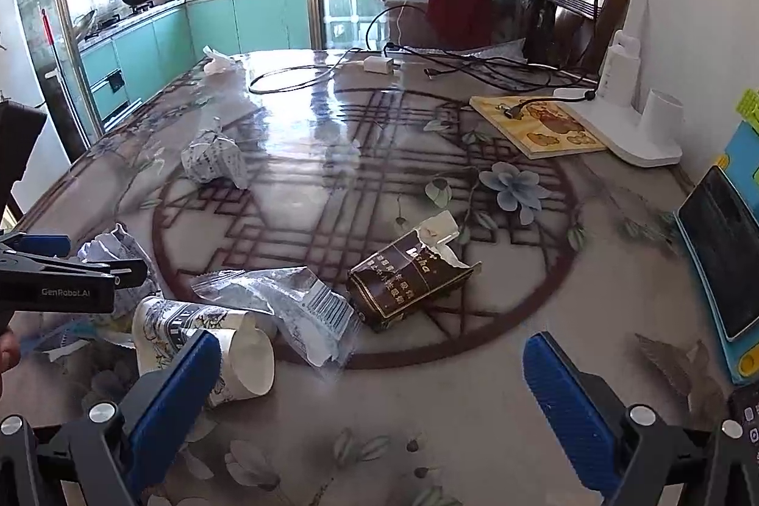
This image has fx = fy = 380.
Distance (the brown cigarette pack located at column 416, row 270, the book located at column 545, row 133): 30 cm.
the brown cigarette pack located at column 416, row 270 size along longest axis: 8 cm.
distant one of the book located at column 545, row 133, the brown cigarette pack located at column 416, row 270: The book.
